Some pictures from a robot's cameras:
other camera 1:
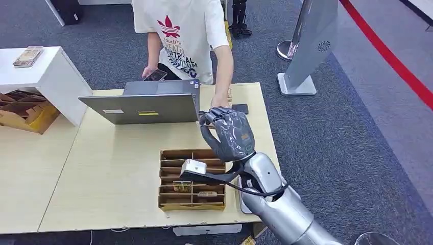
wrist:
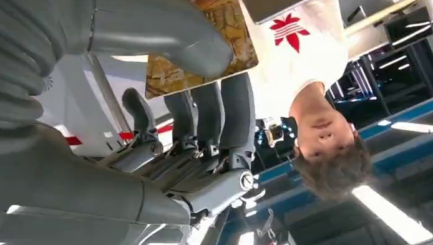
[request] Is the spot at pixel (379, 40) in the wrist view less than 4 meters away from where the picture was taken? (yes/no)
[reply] yes
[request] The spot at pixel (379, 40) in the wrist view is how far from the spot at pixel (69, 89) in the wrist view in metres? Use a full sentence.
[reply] A string stretched from the spot at pixel (69, 89) in the wrist view to the spot at pixel (379, 40) in the wrist view would measure 2.81 meters.
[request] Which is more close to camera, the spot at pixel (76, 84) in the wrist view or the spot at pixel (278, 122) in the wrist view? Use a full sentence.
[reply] Weighing the spot at pixel (76, 84) in the wrist view against the spot at pixel (278, 122) in the wrist view for camera distance, the nearer is the spot at pixel (76, 84) in the wrist view.
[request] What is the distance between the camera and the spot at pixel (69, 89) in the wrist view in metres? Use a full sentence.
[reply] Relative to the camera, the spot at pixel (69, 89) in the wrist view sits at a depth of 1.34 meters.
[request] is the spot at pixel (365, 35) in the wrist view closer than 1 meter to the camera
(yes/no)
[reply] no
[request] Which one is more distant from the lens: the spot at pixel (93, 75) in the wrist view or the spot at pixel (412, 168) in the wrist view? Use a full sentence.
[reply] Ranking the spot at pixel (93, 75) in the wrist view and the spot at pixel (412, 168) in the wrist view by depth, the farther comes out as the spot at pixel (412, 168) in the wrist view.
